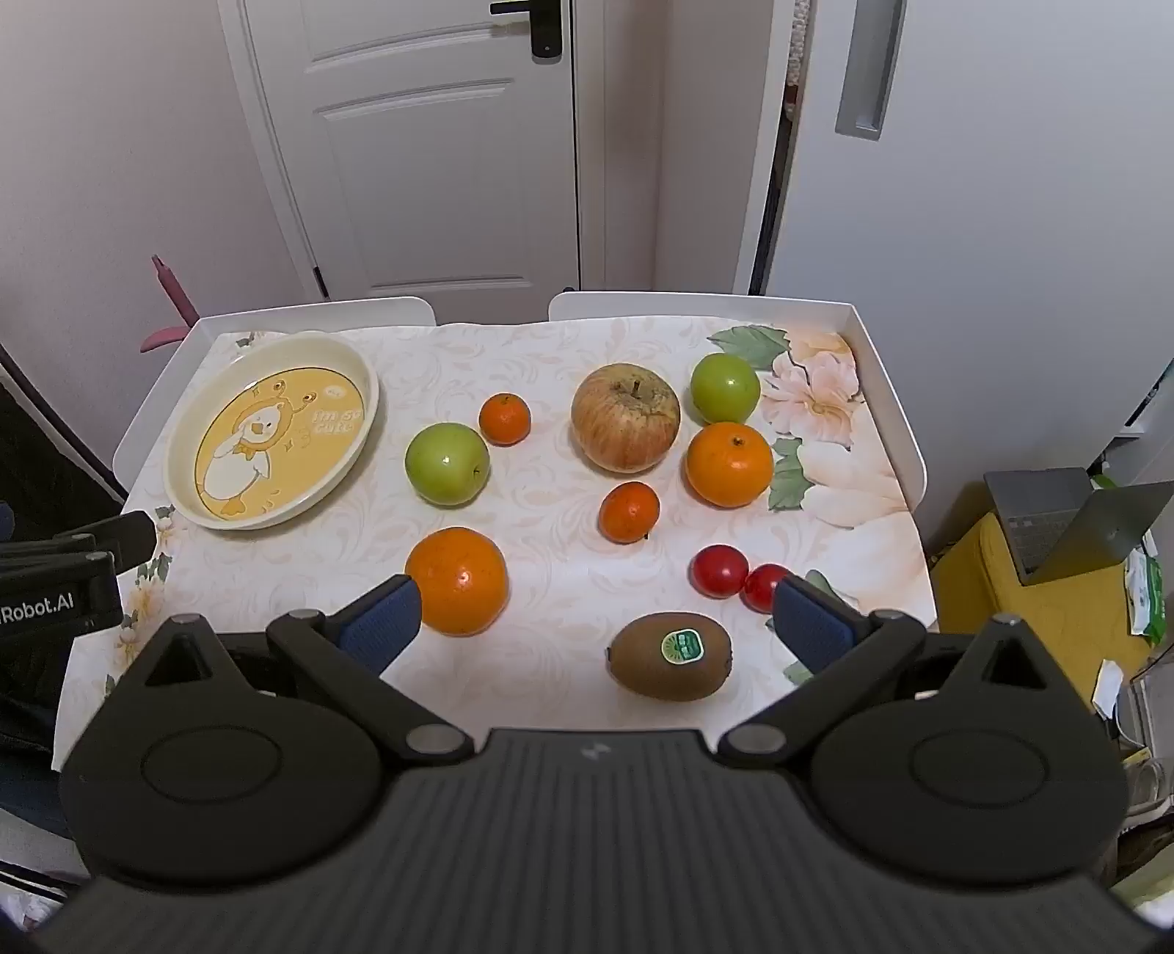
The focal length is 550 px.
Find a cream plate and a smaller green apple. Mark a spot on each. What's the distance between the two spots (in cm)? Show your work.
Cream plate: pixel (366, 396), depth ~ 40.1 cm
Smaller green apple: pixel (723, 388), depth ~ 37.1 cm
Difference in the image plane ~ 26.8 cm
Depth difference = 40.1 - 37.1 = 3.0 cm
Distance = sqrt(difference in the image plane**2 + depth difference**2) = sqrt(26.8**2 + 3.0**2) = 27.0 cm
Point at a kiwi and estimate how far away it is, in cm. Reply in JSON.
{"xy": [670, 657], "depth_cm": 26.3}
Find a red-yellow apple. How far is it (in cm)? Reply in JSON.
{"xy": [624, 416], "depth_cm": 33.1}
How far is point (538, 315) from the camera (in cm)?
153.4
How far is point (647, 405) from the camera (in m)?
0.340
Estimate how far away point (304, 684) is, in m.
0.071
